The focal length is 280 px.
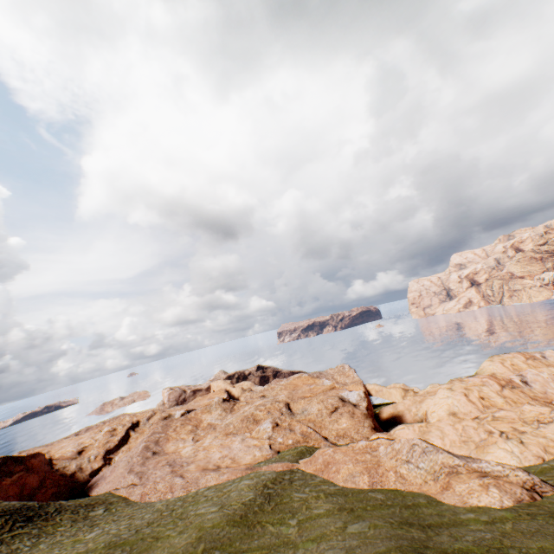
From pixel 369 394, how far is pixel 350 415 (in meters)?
30.3

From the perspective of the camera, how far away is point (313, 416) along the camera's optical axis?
4228 centimetres

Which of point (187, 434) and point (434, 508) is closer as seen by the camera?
point (434, 508)

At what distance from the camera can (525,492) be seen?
15.2m

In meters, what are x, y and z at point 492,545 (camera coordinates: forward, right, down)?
(10.80, 8.42, 10.48)

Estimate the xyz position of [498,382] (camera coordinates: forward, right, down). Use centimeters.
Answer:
(3241, 2587, 1230)

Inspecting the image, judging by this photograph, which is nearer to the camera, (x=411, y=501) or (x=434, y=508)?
(x=434, y=508)

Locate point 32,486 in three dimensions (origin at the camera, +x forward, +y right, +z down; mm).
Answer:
(36812, -32499, 27897)

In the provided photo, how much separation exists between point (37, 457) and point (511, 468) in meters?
55.8

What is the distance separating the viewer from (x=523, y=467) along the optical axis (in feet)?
65.0

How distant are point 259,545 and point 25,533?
21065 millimetres

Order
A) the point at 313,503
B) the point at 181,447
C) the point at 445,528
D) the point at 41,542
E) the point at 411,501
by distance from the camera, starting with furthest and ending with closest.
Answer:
1. the point at 181,447
2. the point at 41,542
3. the point at 313,503
4. the point at 411,501
5. the point at 445,528

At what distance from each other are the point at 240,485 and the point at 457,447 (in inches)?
741

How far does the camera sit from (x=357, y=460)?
75.6 ft

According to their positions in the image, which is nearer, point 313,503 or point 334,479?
point 313,503

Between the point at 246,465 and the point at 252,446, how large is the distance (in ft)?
13.8

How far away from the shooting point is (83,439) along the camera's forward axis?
2432 inches

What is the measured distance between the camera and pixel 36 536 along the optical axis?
21625 millimetres

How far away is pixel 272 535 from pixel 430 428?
732 inches

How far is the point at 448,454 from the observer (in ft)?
63.0

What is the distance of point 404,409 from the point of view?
4553 centimetres

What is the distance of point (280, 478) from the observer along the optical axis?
24188 mm

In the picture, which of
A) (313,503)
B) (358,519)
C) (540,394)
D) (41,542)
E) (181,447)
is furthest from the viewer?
(181,447)
